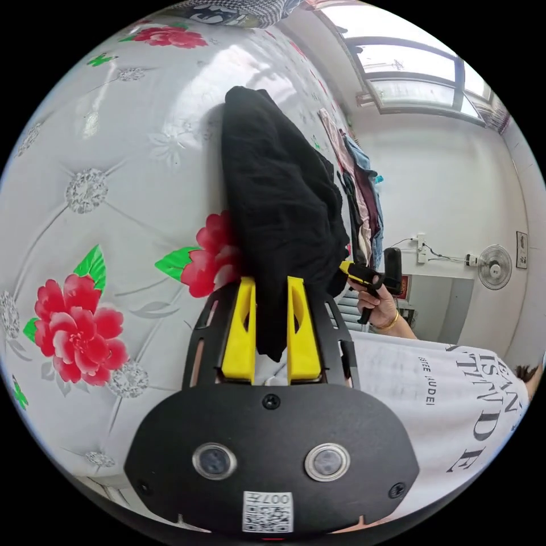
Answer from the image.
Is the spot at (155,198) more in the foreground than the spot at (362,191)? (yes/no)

Yes.

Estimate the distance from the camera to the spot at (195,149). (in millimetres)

About 97 millimeters.

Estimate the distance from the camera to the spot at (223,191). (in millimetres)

About 130 millimeters.

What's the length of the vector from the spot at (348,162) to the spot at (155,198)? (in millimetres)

About 875 millimeters.

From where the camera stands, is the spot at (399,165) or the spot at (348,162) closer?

The spot at (348,162).

